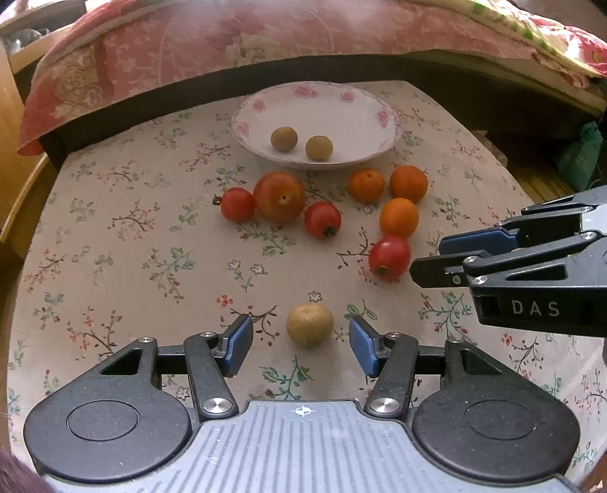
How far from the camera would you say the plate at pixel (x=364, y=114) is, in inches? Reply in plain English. From the viewpoint of this photo, the plate at pixel (x=364, y=114) is 12.3in away.
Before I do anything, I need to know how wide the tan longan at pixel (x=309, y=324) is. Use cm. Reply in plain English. The tan longan at pixel (x=309, y=324) is approximately 2.9cm in width.
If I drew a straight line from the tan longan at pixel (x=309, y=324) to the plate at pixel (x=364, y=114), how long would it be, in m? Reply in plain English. A string stretched from the tan longan at pixel (x=309, y=324) to the plate at pixel (x=364, y=114) would measure 0.270m.
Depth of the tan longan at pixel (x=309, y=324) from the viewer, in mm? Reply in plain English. The tan longan at pixel (x=309, y=324) is at a depth of 164mm.
